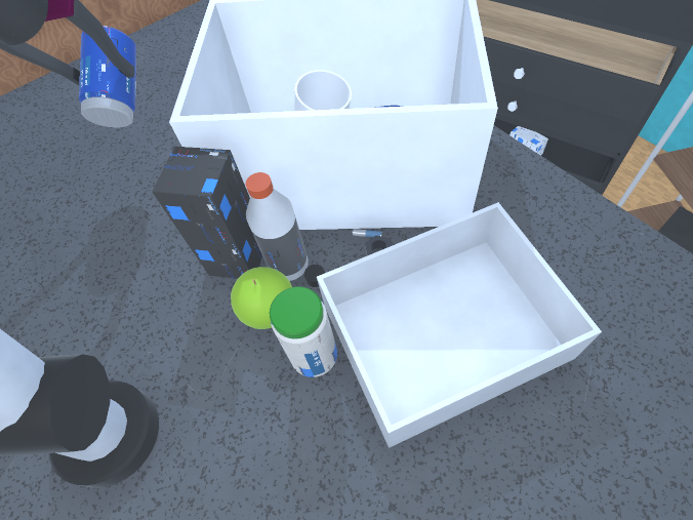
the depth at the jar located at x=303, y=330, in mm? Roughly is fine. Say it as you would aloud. four hundred seventy-four millimetres
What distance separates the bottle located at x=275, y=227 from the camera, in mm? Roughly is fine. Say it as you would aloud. five hundred sixty-five millimetres
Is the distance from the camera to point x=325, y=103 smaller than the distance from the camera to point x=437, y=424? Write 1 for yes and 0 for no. 0
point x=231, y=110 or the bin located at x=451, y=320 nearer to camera the bin located at x=451, y=320
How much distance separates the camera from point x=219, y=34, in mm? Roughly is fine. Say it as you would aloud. six hundred ninety-three millimetres
